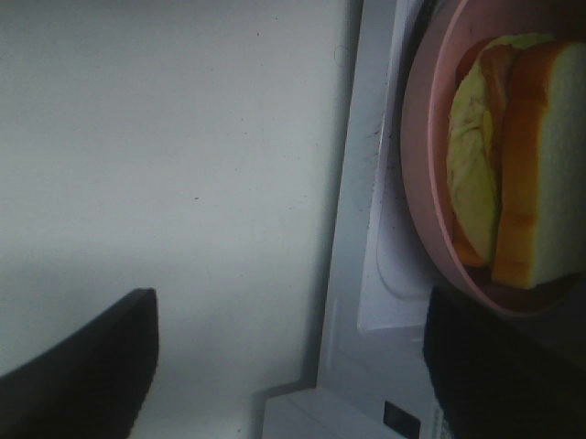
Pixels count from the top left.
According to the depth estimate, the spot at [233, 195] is 10 in from the camera.
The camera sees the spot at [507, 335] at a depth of 4 in.
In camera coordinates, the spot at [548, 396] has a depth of 3 in.
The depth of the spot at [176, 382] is 10 in.
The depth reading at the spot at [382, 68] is 10 in.
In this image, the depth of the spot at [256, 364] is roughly 11 in.
